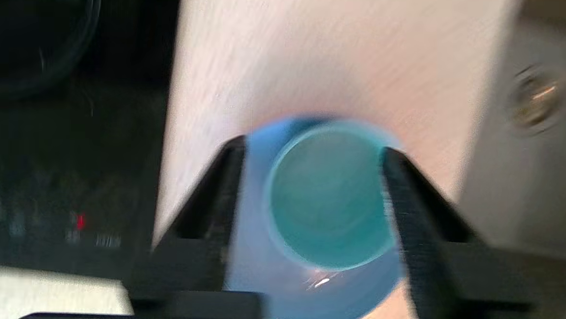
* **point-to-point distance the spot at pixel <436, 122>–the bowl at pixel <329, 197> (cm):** 13.4
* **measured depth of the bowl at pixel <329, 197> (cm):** 29.4
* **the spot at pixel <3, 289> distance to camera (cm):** 29.0
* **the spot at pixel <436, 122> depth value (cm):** 31.2
